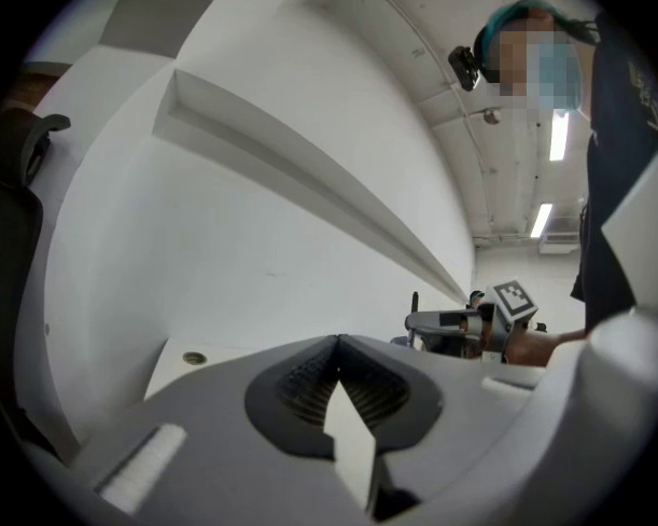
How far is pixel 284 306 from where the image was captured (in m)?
0.61

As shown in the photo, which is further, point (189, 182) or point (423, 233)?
point (423, 233)

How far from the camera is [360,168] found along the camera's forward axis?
61.2cm

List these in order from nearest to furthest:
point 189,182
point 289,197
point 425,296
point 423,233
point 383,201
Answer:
point 189,182 → point 289,197 → point 383,201 → point 423,233 → point 425,296

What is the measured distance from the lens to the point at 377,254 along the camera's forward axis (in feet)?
3.12

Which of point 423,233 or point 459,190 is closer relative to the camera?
point 423,233

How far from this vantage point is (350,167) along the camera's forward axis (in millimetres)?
577

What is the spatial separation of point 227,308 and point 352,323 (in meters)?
0.60

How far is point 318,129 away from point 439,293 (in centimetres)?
207.3

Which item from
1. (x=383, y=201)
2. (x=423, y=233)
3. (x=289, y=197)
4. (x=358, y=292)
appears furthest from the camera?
(x=423, y=233)

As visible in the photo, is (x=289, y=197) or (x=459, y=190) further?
(x=459, y=190)

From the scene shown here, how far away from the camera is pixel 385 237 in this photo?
1002 mm

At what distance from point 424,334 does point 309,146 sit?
0.62m

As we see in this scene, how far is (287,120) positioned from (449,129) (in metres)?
2.33

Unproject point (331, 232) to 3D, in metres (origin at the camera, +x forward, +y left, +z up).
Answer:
(0.743, -0.010, 0.143)

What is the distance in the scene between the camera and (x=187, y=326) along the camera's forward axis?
400 mm

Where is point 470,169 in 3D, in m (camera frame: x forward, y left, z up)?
(1.821, -2.199, 1.443)

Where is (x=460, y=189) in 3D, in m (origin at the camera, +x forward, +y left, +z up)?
(2.253, -2.336, 1.303)

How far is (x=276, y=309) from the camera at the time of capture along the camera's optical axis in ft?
1.92

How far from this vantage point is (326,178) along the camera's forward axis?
653mm

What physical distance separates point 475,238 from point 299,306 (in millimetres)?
4732

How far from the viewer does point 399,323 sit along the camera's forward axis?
3.693ft

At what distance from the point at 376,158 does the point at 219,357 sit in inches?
40.24
